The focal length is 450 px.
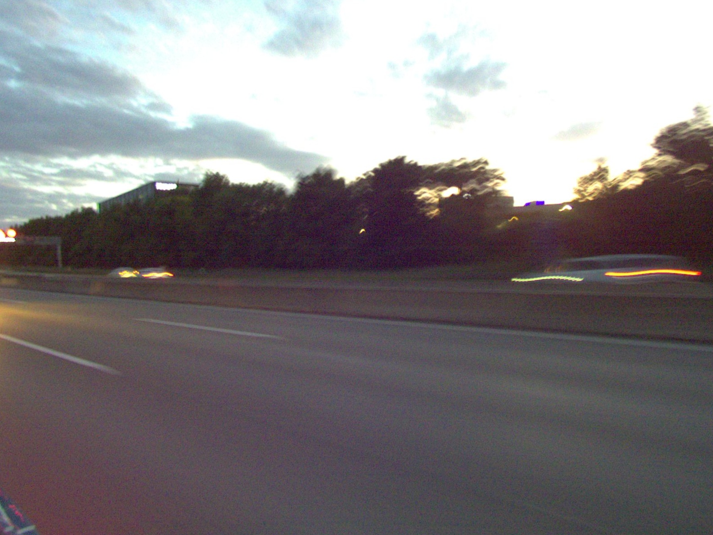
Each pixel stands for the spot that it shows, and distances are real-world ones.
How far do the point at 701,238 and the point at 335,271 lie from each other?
31.6 m

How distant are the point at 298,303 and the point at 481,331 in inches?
273

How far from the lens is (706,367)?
641 cm

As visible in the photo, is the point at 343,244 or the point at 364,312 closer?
the point at 364,312

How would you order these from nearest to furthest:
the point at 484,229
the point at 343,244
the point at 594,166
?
the point at 484,229
the point at 343,244
the point at 594,166

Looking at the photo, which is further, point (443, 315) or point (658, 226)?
point (658, 226)

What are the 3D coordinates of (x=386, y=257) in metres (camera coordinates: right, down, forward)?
(2.89, -0.92, 43.84)

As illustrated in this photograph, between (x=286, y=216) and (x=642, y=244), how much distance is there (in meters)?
39.8

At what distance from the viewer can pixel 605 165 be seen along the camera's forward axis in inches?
2182

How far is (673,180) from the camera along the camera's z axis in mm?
30220

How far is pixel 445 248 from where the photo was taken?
136 feet

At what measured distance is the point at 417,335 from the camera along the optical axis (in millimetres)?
9786

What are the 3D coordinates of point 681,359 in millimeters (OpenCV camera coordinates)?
(4857, 1341, 6868)

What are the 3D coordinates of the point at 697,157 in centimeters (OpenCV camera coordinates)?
(2095, -657, 2814)

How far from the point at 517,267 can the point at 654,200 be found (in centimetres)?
971

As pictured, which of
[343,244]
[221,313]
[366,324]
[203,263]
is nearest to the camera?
[366,324]

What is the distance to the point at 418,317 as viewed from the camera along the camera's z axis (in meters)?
12.1

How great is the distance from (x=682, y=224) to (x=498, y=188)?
45.5ft

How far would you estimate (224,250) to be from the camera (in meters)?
62.9

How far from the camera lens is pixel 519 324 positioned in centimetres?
1039

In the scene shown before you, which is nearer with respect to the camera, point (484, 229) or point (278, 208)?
point (484, 229)

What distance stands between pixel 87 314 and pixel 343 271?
110 feet

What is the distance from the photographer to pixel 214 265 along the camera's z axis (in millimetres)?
68135
